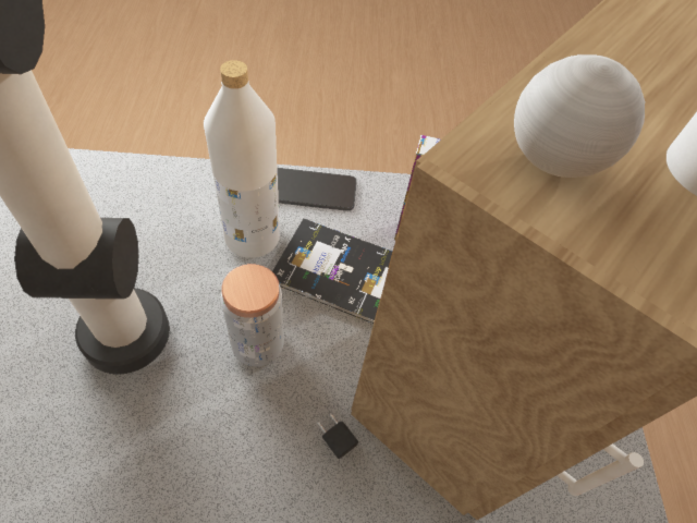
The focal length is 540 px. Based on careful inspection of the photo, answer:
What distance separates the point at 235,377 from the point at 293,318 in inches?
4.64

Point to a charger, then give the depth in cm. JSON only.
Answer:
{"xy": [339, 438], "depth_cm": 67.0}

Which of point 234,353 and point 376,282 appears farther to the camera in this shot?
point 376,282

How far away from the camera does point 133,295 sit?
65.7 cm

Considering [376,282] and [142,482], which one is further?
[376,282]

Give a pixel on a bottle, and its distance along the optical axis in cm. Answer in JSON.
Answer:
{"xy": [244, 163], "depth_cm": 66.0}

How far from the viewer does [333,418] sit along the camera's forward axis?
0.689m

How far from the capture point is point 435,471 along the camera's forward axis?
0.623 metres

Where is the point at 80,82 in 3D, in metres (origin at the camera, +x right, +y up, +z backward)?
(-1.079, 0.720, -2.114)

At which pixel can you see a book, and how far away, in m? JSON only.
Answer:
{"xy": [334, 269], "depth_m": 0.815}

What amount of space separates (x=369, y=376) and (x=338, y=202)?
0.387m

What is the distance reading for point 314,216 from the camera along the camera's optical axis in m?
0.885

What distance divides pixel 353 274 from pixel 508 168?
0.497 meters

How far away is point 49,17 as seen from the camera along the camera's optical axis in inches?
91.88

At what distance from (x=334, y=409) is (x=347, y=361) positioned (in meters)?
0.070

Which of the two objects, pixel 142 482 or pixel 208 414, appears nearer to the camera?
pixel 142 482

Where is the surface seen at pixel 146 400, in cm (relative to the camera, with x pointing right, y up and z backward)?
(-26.4, -18.1, -69.1)

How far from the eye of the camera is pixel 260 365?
723mm

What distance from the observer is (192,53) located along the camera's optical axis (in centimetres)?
226.8

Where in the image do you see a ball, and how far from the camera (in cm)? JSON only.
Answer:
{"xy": [579, 116], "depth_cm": 28.0}

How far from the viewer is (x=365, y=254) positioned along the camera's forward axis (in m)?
0.836
